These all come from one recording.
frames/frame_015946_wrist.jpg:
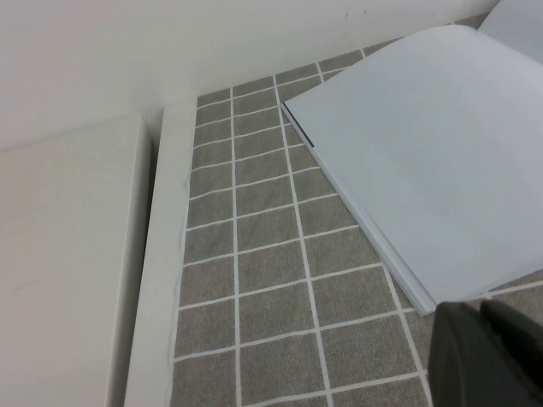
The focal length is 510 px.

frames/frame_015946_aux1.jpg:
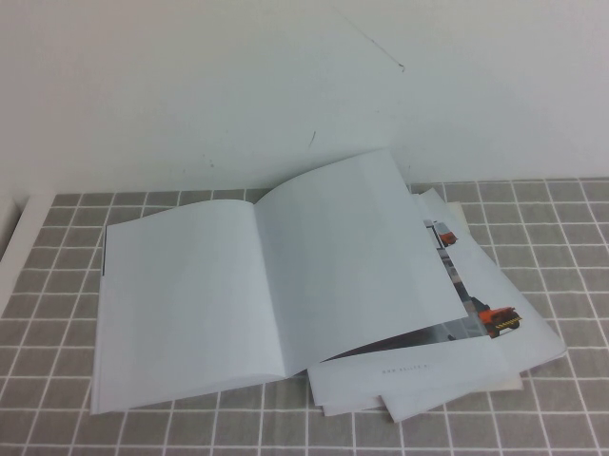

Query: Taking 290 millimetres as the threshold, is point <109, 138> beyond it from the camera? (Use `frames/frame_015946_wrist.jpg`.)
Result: yes
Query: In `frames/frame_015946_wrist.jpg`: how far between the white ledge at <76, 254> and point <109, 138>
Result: approximately 180 millimetres
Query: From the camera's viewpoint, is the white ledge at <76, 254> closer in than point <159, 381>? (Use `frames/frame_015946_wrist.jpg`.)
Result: no
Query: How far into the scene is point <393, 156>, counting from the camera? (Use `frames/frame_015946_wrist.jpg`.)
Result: approximately 403 millimetres
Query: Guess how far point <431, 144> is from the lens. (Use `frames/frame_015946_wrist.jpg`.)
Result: approximately 405 millimetres
